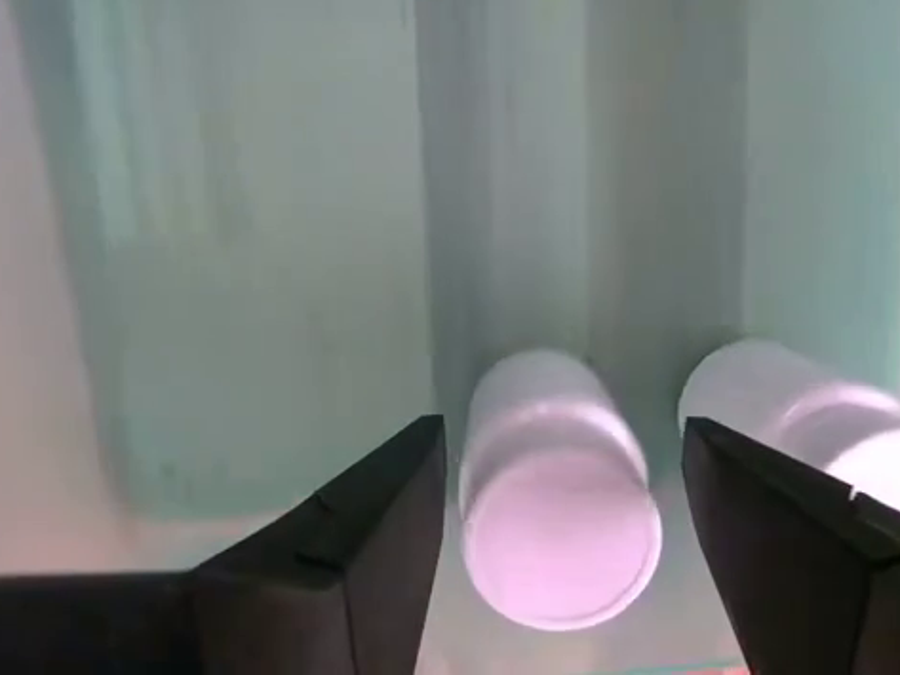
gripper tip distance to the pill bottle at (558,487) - 1.6 cm
